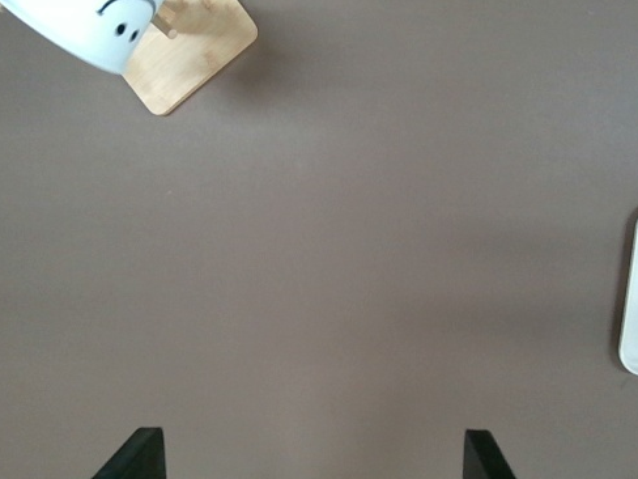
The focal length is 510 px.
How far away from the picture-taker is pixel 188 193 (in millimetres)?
638

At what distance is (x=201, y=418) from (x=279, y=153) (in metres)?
0.365

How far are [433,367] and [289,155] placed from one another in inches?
12.71

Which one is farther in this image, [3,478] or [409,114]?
[3,478]

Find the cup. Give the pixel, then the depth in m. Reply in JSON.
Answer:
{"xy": [89, 4], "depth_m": 0.329}

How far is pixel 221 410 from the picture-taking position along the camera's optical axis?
67.5 cm

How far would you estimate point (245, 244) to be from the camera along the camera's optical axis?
2.100ft

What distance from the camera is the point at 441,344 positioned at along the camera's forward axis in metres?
0.634

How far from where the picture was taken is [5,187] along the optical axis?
659mm

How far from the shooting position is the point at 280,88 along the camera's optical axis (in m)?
0.609

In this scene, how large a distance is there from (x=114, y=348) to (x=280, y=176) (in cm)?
31.9

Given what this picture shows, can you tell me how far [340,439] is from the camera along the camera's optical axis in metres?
0.665

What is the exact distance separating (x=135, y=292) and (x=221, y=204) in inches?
6.42

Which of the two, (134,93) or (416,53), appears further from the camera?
(134,93)

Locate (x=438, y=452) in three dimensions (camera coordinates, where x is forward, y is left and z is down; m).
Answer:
(0.655, -0.160, 0.284)

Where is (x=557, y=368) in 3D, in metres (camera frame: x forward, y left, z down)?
(0.625, -0.306, 0.165)

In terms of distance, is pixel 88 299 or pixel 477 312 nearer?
pixel 477 312

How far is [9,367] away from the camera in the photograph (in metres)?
0.693
